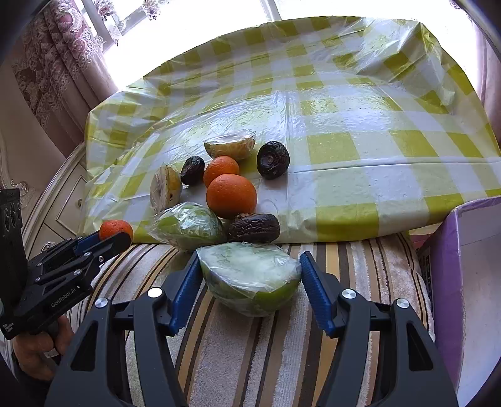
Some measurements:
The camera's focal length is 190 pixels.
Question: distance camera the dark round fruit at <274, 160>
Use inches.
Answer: 7.4 inches

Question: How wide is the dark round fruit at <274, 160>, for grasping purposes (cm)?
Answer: 3.5 centimeters

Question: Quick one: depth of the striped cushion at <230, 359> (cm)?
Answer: 9.0 centimeters

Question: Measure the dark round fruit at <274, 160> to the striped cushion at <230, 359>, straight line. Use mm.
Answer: 175 millimeters

